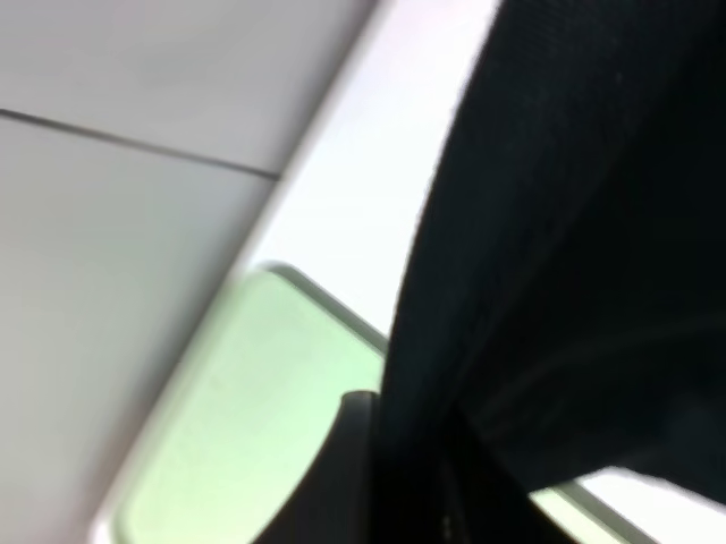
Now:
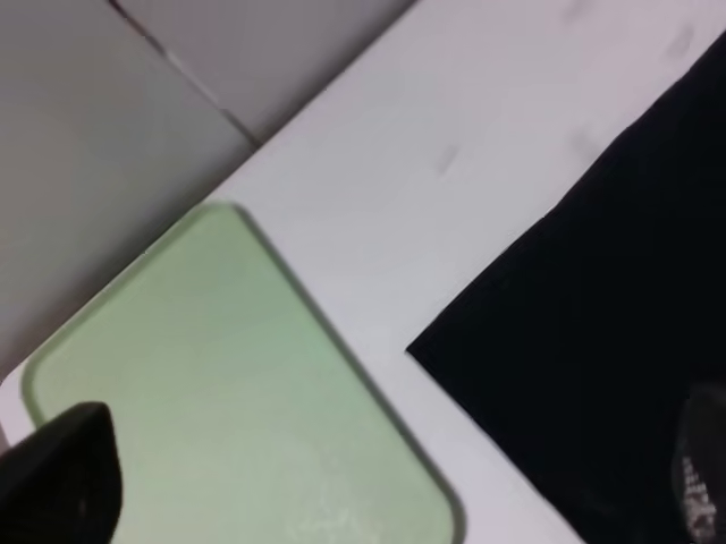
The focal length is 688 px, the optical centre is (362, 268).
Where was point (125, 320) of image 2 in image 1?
[222, 436]
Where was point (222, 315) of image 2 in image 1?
[331, 409]
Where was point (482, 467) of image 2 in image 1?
out of view
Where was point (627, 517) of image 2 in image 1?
out of view
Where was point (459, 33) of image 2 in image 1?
out of view
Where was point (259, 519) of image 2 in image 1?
out of view
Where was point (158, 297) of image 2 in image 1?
[248, 401]
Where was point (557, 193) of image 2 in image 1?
out of view
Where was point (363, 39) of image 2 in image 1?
out of view
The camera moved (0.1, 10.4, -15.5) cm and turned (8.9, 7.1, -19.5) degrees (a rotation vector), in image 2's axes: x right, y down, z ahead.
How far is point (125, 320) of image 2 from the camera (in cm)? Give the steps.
In image 1: (222, 436)
Lens distortion: small
With the camera's turn undone = (222, 436) rotated by (-8.9, -7.1, 19.5) degrees = (51, 484)
Shift in y = 484 - 320 = 164 px
Pixels from centre = 484 - 268 = 216 px
Depth = (focal length * move down - pixels from centre * move ahead) / shift = (688 * 10.4 - 216 * (-15.5)) / 164 = (7155.2 - (-3348)) / 164 = 10503.2 / 164 = 64.0 cm
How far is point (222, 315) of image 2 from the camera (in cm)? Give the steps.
In image 1: (331, 409)
Lens distortion: small
With the camera's turn undone = (331, 409) rotated by (-8.9, -7.1, 19.5) degrees = (176, 492)
Shift in y = 492 - 315 = 177 px
Pixels from centre = 492 - 268 = 224 px
Depth = (focal length * move down - pixels from centre * move ahead) / shift = (688 * 10.4 - 224 * (-15.5)) / 177 = (7155.2 - (-3472)) / 177 = 10627.2 / 177 = 60.0 cm
